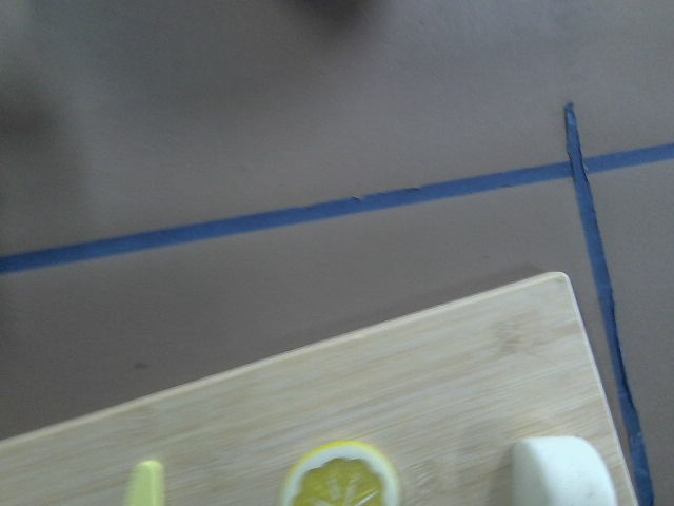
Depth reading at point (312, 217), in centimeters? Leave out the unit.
28.0
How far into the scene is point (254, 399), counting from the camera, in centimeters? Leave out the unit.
25.1
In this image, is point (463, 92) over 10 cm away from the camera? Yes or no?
Yes.
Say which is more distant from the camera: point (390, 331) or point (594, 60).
point (594, 60)
